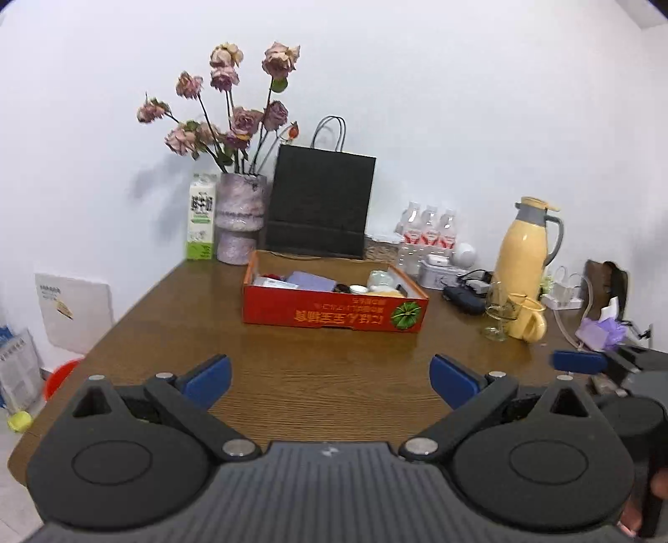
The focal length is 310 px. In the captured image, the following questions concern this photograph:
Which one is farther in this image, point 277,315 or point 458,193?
point 458,193

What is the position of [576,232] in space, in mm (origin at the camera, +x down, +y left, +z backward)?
(-196, -1016, -987)

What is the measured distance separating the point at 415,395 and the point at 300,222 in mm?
533

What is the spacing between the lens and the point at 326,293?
51.0 cm

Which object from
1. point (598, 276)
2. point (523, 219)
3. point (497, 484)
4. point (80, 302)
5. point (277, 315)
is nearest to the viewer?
point (497, 484)

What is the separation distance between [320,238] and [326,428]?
557mm

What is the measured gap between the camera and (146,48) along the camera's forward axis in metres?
0.650

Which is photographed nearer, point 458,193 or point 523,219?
point 523,219

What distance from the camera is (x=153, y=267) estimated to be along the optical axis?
0.893 meters

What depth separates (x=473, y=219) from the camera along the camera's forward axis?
93.2 cm

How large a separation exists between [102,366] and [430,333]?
56.1 centimetres

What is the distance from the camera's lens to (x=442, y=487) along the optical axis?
0.150 ft

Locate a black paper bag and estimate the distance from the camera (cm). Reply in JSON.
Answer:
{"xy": [320, 207], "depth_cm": 77.8}

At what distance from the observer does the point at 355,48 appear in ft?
2.392

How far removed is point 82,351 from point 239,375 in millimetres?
1087

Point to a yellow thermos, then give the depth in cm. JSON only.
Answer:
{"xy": [528, 249], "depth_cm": 65.4}

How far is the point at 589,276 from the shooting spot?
3.385 feet

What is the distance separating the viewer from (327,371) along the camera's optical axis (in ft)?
1.375

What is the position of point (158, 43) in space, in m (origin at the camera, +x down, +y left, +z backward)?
(-0.743, 0.545, -0.651)

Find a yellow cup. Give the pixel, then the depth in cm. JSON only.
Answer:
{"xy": [528, 322], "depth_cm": 57.3}

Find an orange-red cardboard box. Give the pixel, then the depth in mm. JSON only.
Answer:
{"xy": [334, 315], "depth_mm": 528}

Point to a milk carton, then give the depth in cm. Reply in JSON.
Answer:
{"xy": [201, 222], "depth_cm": 77.0}

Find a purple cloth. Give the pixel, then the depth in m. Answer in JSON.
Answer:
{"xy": [311, 280], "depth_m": 0.684}
